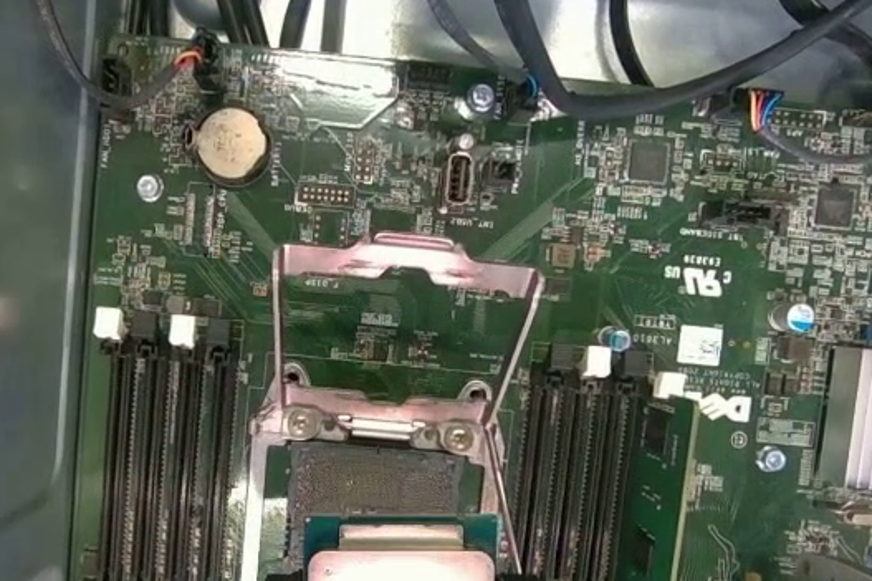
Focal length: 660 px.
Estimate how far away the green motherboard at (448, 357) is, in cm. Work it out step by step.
Actual span ≈ 22.8 cm
Edge pixels: (86, 356), (829, 360)
Span in pixels = √((829 - 86)² + (360 - 356)²) = 743 px
Distance from the camera = focal length · actual span / span in pixels = 660 · 22.8 / 743 = 20.3 cm
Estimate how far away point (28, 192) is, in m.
0.163
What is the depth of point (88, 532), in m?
0.201
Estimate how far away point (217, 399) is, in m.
0.198
